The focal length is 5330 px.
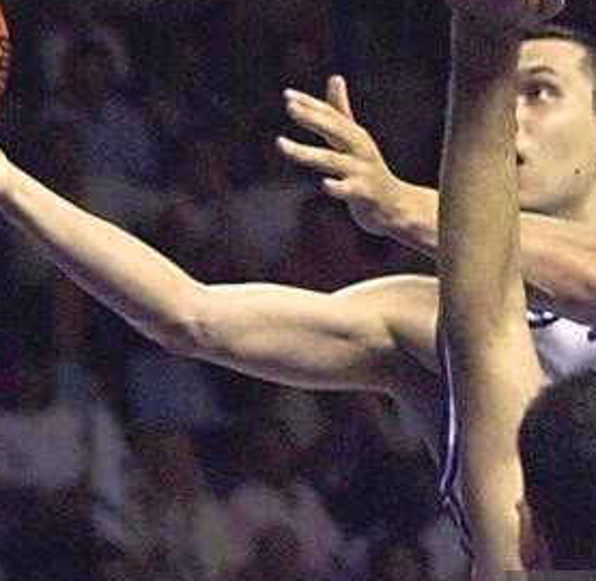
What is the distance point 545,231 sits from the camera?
27.9 ft

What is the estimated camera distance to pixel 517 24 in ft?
22.9

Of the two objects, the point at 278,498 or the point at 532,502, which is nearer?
the point at 532,502

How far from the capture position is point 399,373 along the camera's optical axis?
9.01 metres

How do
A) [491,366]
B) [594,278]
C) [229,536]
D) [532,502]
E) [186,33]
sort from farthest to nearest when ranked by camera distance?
[186,33] > [229,536] > [594,278] > [491,366] > [532,502]

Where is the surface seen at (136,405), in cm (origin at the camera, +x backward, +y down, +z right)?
(-1634, 35, -49)

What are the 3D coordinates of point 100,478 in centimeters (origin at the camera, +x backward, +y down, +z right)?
(-1560, 55, -58)

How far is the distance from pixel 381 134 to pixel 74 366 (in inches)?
119

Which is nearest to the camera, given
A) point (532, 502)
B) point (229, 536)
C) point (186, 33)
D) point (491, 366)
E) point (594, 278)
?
point (532, 502)

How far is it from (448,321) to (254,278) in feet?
31.7

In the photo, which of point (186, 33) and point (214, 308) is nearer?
point (214, 308)

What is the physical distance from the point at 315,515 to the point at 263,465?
219mm

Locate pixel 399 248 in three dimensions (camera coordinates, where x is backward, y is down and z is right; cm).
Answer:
(-1761, -14, 33)

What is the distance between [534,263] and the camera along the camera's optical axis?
27.3 feet

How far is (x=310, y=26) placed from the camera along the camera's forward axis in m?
19.3

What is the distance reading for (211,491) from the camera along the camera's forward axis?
1610 centimetres

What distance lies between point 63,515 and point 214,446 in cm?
117

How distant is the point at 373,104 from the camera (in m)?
18.9

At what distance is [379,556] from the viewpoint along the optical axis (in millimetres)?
15877

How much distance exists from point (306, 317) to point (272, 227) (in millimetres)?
8297

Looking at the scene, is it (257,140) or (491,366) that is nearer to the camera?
(491,366)

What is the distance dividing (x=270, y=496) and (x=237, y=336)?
694 cm

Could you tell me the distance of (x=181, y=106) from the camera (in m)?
17.9
